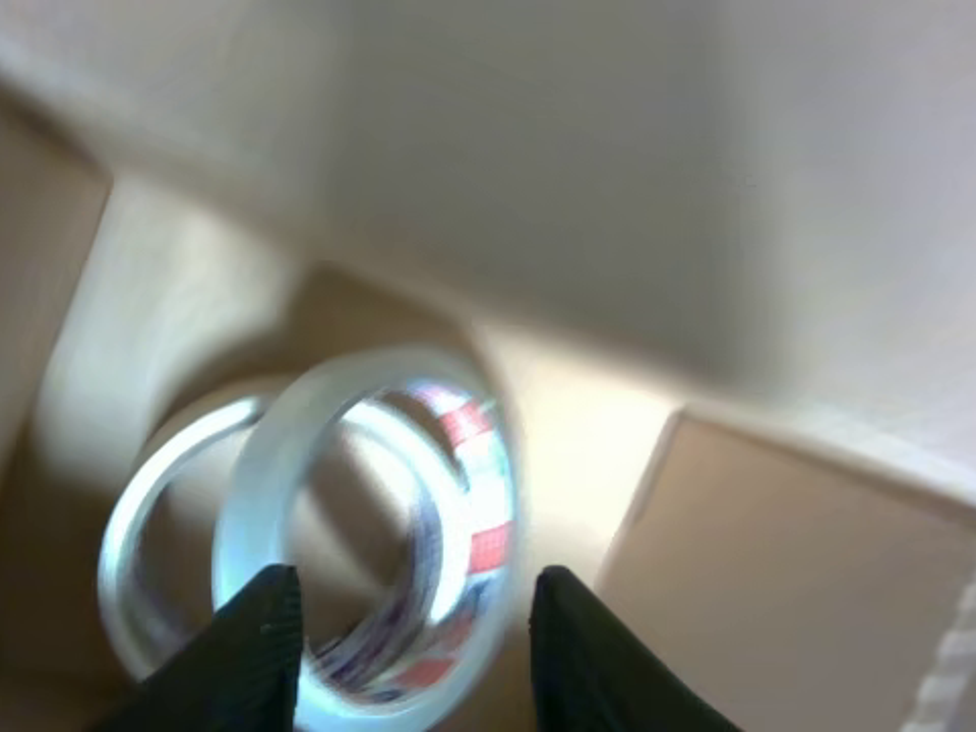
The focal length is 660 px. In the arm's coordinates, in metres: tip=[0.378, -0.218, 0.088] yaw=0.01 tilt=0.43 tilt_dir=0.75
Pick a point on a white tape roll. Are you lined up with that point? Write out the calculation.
White tape roll: pixel (417, 684)
Spot straight below the gripper: (298, 431)
Offset right in the picture ≈ 0.021 m
Offset up in the picture ≈ -0.055 m
Picture right, in the arm's axes = (cos(yaw), sin(yaw)) = (cos(0.01), sin(0.01)) = (1.000, 0.010)
Picture up, in the arm's axes = (-sin(yaw), cos(yaw)) = (-0.010, 1.000)
Move = offset right · picture right + offset up · picture up = 0.021 · (1.000, 0.010) + (-0.055) · (-0.010, 1.000) = (0.022, -0.055) m
New position = tip + move = (0.378, -0.218) + (0.022, -0.055) = (0.400, -0.273) m
Distance to move = √(0.022² + (-0.055)²) = 0.059 m
Lined up (within 0.02 m)? 0.059 ≥ 0.02, so no
